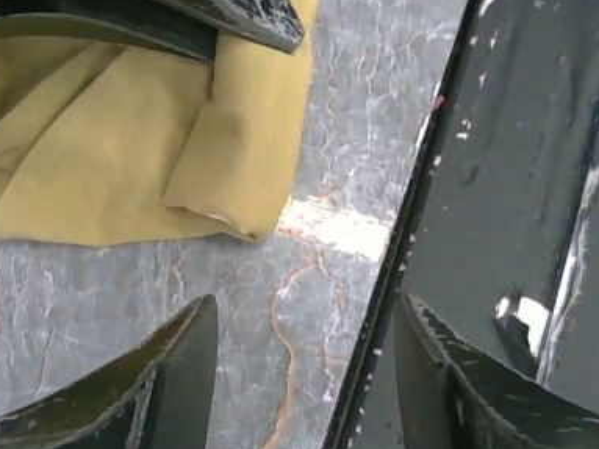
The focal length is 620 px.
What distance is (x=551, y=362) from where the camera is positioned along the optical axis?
0.735 ft

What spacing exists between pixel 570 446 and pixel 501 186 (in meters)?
0.19

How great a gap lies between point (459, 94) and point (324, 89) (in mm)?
54

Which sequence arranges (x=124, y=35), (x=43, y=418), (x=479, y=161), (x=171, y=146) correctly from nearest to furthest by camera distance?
1. (x=43, y=418)
2. (x=124, y=35)
3. (x=171, y=146)
4. (x=479, y=161)

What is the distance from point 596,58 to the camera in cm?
25.1

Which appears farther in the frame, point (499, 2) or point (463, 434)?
point (499, 2)

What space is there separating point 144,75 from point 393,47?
9.7 cm

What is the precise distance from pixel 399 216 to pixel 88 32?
124 mm

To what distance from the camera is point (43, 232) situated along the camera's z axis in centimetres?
21.4

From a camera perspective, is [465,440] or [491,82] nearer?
[465,440]

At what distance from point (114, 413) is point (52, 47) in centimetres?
17.2

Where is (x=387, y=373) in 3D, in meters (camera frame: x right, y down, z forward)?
(0.032, 0.054, 0.221)

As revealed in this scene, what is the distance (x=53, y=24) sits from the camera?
16.8 cm

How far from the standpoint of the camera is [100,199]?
0.21 m

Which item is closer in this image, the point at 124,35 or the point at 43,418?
the point at 43,418

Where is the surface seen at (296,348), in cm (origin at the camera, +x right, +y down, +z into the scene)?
(-0.1, 4.4, 22.0)

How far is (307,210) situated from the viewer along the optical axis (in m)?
0.23

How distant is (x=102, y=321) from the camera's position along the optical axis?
0.21m

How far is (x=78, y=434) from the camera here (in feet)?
0.23

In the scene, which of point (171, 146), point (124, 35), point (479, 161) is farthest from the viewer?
point (479, 161)

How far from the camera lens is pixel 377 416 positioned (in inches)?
8.59

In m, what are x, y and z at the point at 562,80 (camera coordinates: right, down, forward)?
(0.107, -0.059, 0.248)

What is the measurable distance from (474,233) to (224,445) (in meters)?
0.12
